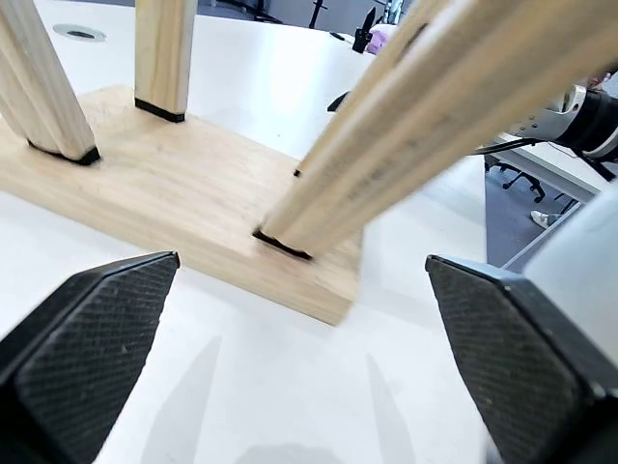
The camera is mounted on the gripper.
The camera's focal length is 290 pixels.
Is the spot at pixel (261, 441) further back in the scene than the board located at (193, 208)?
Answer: no
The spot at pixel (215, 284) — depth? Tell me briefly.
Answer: The camera is 17.1 cm from the spot at pixel (215, 284).
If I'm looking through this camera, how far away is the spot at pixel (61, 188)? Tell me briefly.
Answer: About 16.3 cm from the camera.
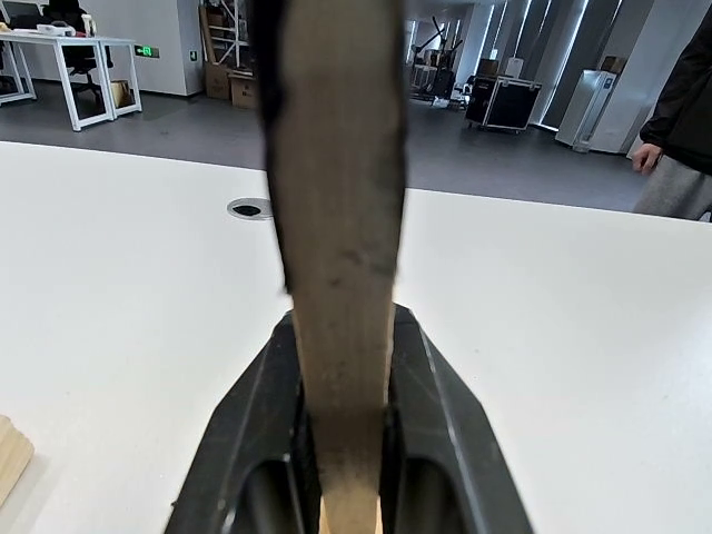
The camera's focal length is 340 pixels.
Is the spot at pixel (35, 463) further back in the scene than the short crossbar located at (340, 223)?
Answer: yes
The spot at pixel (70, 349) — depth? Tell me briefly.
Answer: The camera is 19.2 cm from the spot at pixel (70, 349).
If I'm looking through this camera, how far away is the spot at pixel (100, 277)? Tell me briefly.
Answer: About 24.7 cm from the camera.
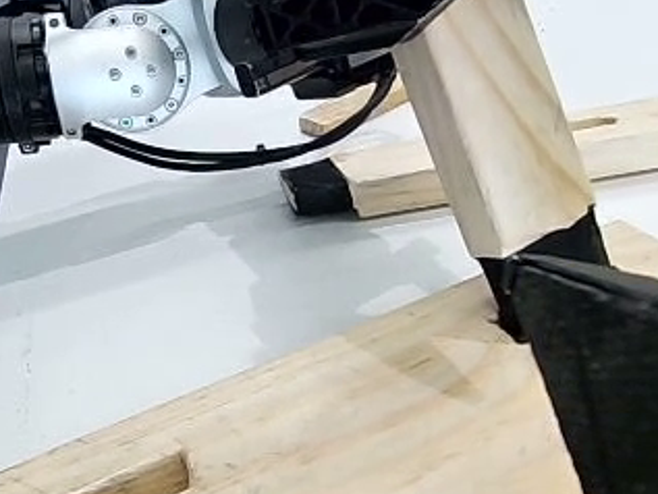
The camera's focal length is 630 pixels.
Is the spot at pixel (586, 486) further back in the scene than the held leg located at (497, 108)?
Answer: no
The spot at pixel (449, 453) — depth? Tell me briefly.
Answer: The camera is 16.7 cm from the spot at pixel (449, 453).
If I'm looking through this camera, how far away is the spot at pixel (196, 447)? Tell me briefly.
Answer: About 17.0 cm from the camera.
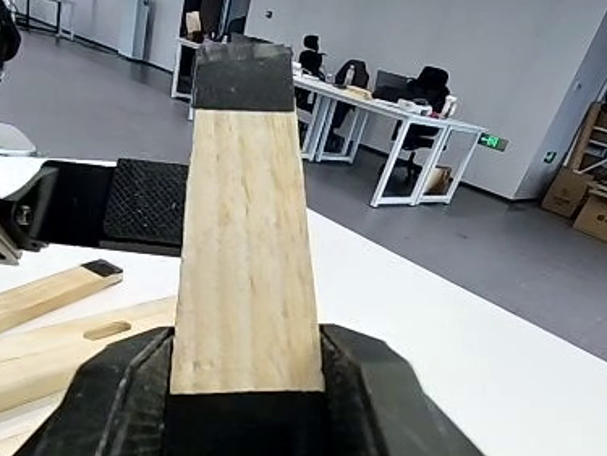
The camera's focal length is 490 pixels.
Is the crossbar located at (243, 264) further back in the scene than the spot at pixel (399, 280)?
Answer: no
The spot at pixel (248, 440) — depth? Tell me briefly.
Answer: The camera is 7.8 cm from the spot at pixel (248, 440).
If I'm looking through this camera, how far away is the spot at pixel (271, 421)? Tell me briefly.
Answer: About 8.1 cm from the camera.
